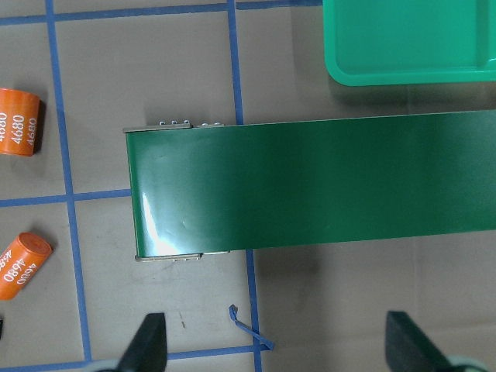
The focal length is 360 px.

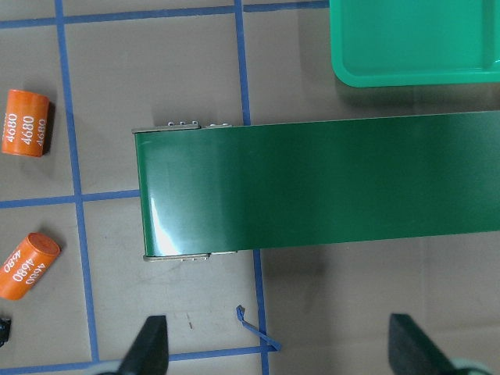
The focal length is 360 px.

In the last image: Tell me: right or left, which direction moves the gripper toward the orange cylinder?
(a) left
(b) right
a
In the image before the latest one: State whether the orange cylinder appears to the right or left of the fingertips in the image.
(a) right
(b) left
b
